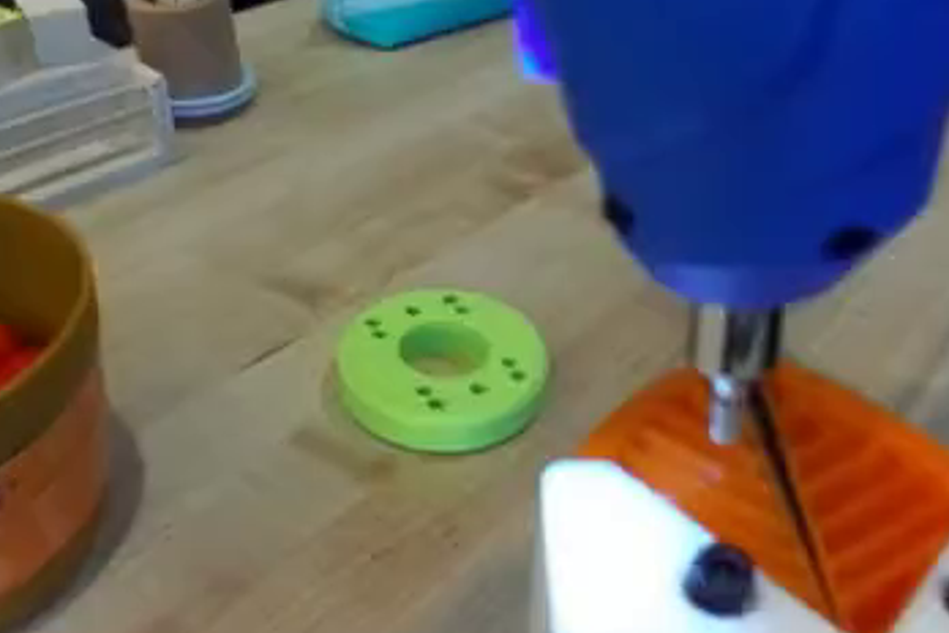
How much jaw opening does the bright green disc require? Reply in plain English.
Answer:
About 8.6 centimeters.
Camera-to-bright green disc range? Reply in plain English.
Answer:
Approximately 43.1 centimeters.
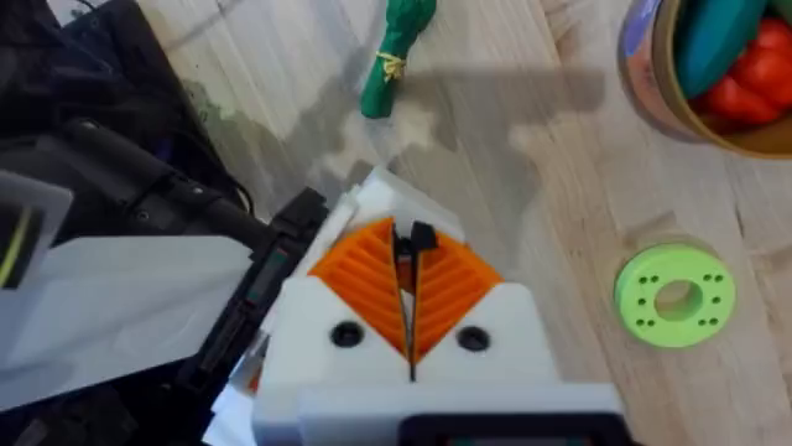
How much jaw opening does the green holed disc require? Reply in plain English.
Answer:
About 9.2 centimeters.
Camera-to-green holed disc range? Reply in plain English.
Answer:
Approximately 38.5 centimeters.
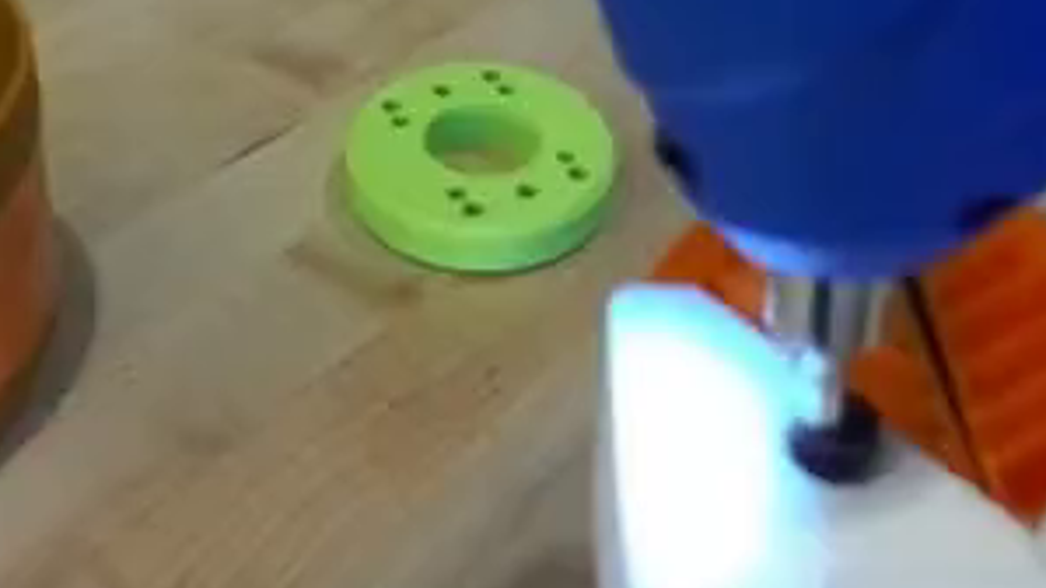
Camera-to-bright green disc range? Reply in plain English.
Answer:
Approximately 43.2 centimeters.
